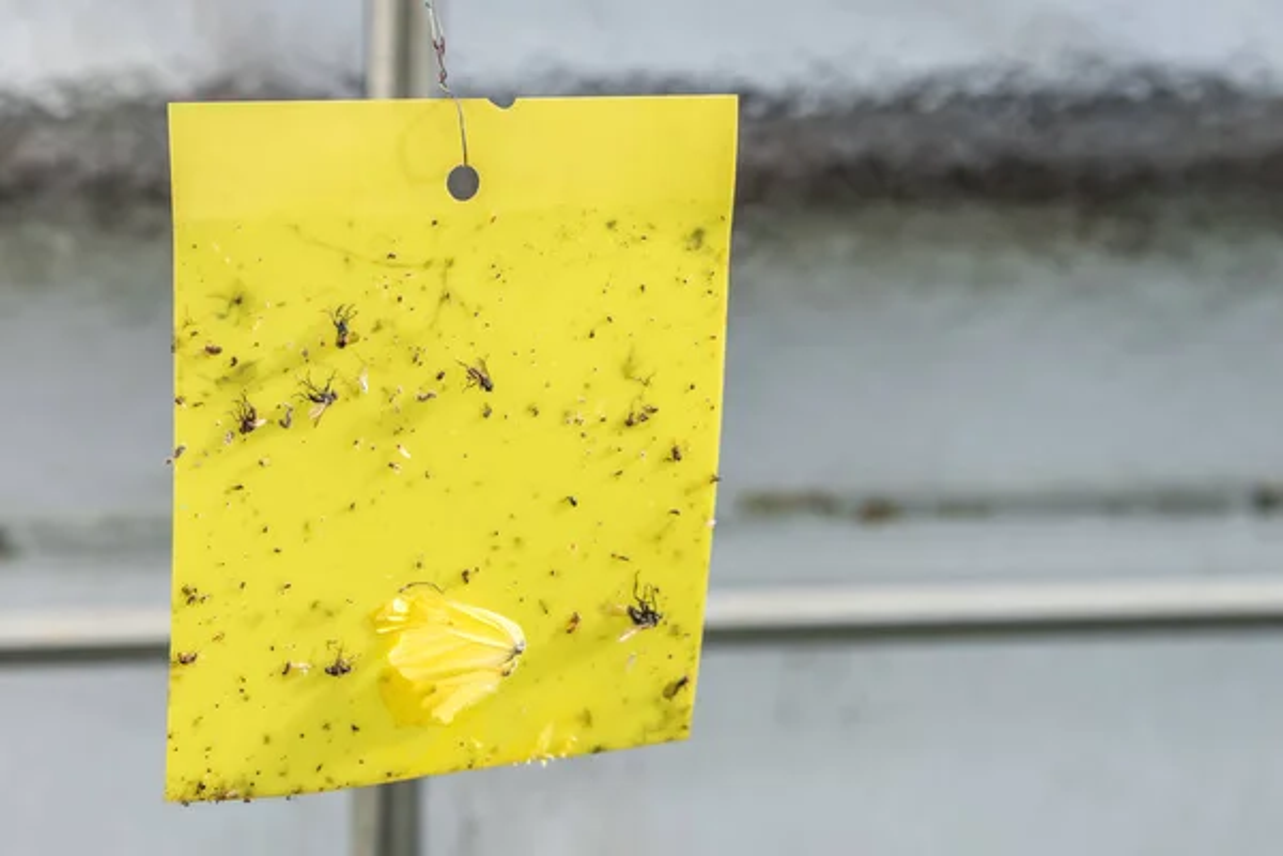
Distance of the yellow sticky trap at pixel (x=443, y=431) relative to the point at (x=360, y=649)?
4.7 cm.
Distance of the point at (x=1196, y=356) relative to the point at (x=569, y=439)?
16.2 cm.
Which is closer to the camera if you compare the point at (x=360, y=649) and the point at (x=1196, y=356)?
The point at (x=360, y=649).
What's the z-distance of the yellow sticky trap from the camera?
32.0 cm.
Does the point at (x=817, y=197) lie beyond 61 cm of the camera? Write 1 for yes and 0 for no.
0
